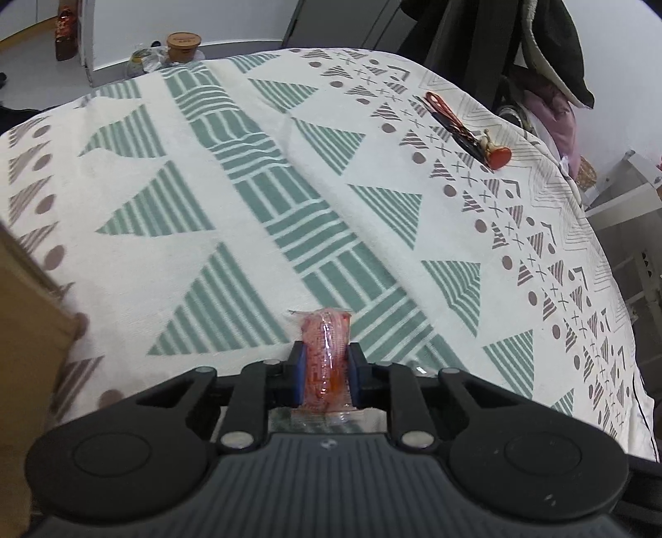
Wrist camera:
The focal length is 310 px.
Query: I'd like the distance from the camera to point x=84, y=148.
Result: 16.9 centimetres
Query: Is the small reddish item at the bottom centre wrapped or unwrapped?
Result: wrapped in clear plastic
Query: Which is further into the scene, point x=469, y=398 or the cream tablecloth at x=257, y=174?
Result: the cream tablecloth at x=257, y=174
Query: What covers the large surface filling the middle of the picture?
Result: a patterned cloth
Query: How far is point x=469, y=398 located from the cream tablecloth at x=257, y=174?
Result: 20.0 centimetres
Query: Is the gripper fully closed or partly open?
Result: partly open
